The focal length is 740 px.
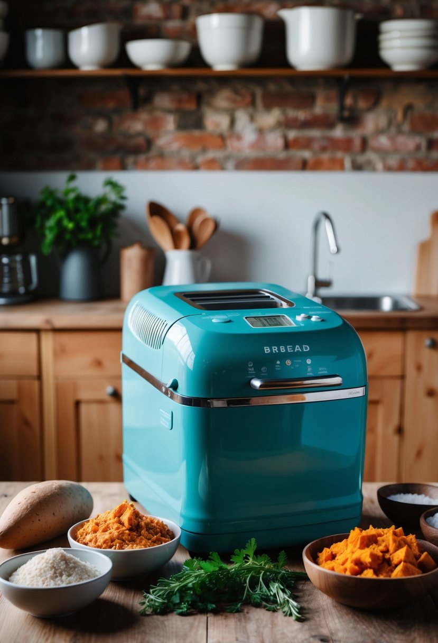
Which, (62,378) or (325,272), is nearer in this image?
(62,378)

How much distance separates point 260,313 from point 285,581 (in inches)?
16.3

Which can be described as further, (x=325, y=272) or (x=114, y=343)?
(x=325, y=272)

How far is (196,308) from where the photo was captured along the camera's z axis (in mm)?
1237

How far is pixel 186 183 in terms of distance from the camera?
122 inches

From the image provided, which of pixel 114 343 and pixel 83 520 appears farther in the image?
pixel 114 343

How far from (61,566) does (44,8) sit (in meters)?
2.63

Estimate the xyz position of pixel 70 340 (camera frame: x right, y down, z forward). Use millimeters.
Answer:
(-524, 68, 2611)

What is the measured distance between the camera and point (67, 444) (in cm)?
266

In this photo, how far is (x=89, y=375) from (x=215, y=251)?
2.72 feet

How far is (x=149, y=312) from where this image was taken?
129cm

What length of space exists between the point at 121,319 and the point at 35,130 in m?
1.02

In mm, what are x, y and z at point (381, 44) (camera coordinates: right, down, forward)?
(626, -1066, 2854)

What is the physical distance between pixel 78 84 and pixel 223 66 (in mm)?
641

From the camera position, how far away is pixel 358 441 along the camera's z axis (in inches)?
46.4

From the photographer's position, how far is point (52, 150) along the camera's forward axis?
3.09m

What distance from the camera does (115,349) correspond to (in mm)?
2611

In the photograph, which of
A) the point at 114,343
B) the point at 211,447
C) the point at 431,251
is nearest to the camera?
the point at 211,447

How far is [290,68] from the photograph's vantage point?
9.56 ft

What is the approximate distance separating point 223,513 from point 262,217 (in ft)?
7.07

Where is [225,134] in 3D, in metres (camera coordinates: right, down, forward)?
(0.03, -0.77, 3.07)

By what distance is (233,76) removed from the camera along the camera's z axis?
2992 mm

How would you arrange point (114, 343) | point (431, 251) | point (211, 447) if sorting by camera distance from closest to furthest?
point (211, 447)
point (114, 343)
point (431, 251)
